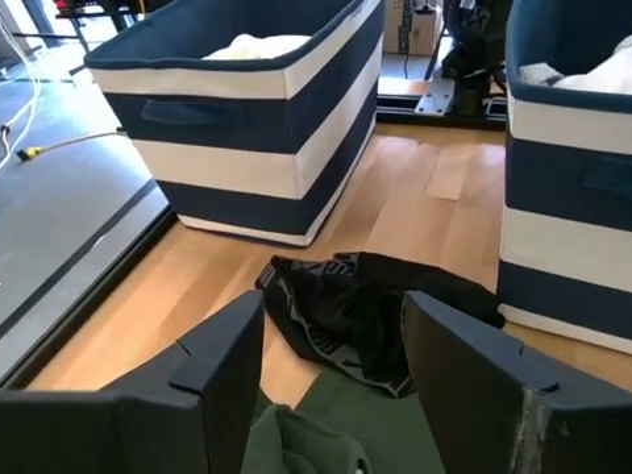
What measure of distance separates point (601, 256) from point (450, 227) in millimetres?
244

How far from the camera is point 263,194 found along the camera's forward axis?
0.52 meters

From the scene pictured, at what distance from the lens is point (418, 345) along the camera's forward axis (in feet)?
0.32

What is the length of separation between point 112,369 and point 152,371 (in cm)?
47.6

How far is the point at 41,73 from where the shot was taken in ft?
14.57

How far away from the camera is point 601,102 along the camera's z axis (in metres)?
0.26

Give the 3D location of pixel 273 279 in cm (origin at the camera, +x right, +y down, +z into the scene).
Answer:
(-5.2, 5.1, 50.2)

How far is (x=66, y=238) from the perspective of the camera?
234.0 centimetres

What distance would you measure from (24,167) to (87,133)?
1.777ft

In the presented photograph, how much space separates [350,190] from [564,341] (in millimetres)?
348

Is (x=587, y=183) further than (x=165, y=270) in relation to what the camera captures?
No

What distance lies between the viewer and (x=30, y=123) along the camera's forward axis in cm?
360.5

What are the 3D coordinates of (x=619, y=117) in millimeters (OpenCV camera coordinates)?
(177, -70, 261)

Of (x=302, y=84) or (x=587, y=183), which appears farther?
(x=302, y=84)

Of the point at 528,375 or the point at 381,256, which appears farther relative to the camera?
the point at 381,256

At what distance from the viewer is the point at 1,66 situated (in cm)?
460.5

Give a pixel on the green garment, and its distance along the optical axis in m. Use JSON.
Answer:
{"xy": [308, 441], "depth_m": 0.343}

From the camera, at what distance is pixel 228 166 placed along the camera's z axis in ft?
1.65
